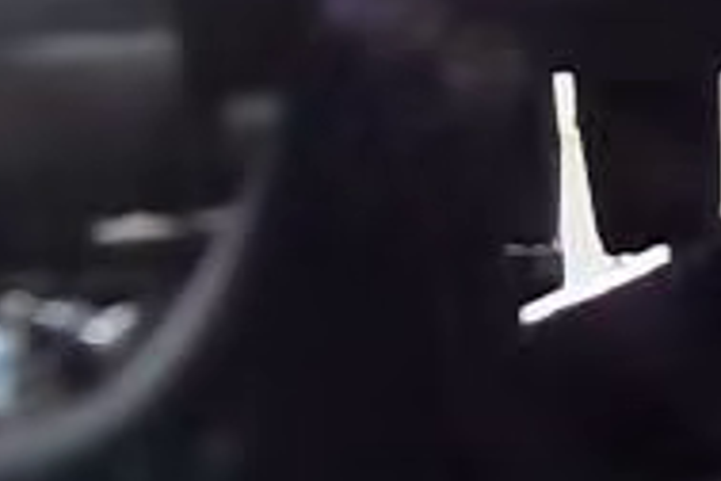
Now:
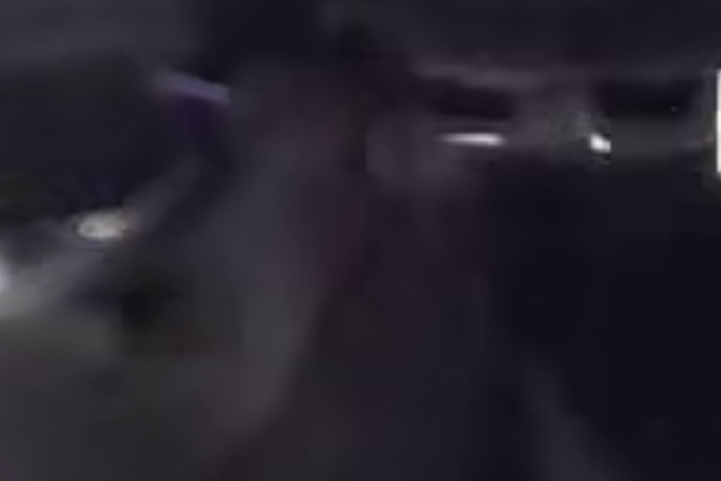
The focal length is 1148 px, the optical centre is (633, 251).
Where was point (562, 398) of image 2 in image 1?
moved
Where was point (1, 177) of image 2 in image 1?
moved
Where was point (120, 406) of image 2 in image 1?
moved
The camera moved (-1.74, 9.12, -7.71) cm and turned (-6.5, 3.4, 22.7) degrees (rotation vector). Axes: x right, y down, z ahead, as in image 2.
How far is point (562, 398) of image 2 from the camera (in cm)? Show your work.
Same point in image 1: it moved, so can't triangulate
Estimated depth ≈ 8.3 cm
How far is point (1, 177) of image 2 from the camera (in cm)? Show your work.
Same point in image 1: it moved, so can't triangulate
Estimated depth ≈ 7.4 cm
